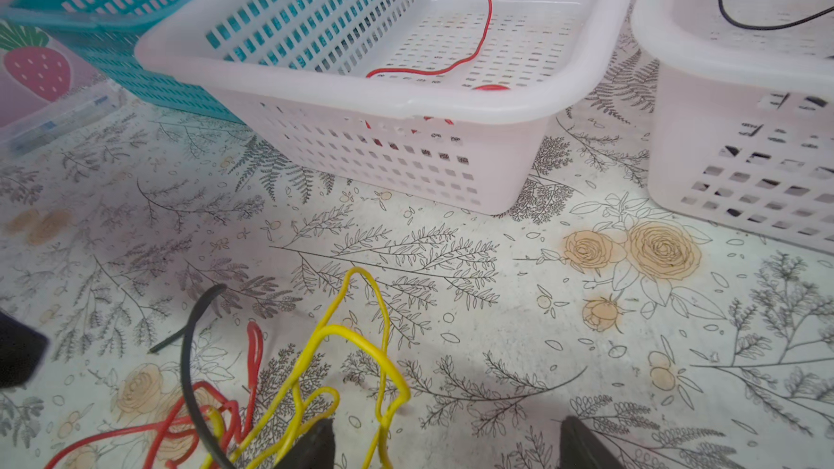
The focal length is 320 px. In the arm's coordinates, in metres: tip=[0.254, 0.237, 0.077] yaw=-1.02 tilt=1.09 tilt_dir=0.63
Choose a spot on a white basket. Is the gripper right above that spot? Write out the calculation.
White basket: pixel (779, 138)
Where the gripper would land: (465, 458)
Error right in the picture ~ 0.131 m
Error up in the picture ~ 0.090 m
Picture right, in the arm's axes = (cos(yaw), sin(yaw)) = (cos(-1.02), sin(-1.02)) = (0.523, -0.852)
Picture up, in the arm's axes = (-sin(yaw), cos(yaw)) = (0.852, 0.523)
Move = error right * picture right + error up * picture up = 0.131 * (0.523, -0.852) + 0.090 * (0.852, 0.523) = (0.145, -0.065) m
New position = tip + move = (0.254, 0.237) + (0.145, -0.065) = (0.399, 0.172) m
Distance to move = sqrt(0.145**2 + (-0.065)**2) = 0.159 m
Lined up (within 0.02 m)? 0.159 >= 0.02, so no
